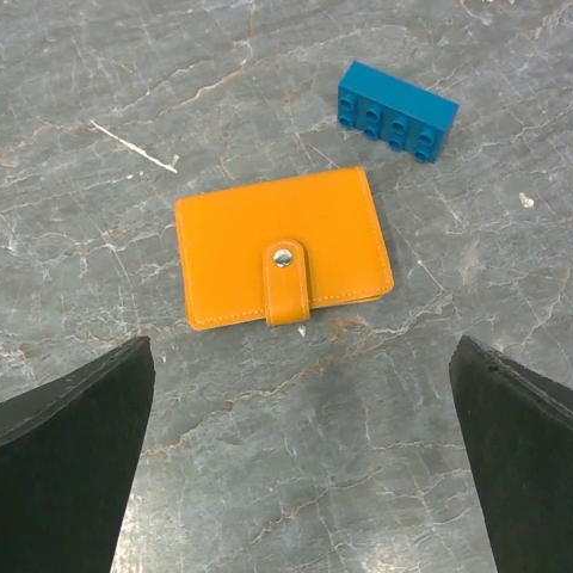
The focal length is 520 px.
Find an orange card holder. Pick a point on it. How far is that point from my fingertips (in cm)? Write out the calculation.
Where the fingertips would meet: at (301, 346), depth: about 15.0 cm
Orange card holder: at (282, 247), depth: about 26.1 cm
Ahead = object depth - fingertip depth = 26.1 - 15.0 = 11.1 cm
Right of the fingertips: about -1.1 cm
Down from the fingertips: about -3.7 cm
Distance = sqrt(ahead^2 + right^2 + down^2) = sqrt(11.1^2 + (-1.1)^2 + (-3.7)^2) = 11.8 cm
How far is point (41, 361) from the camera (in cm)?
26.9
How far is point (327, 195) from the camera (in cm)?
27.5
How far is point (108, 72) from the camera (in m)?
0.33
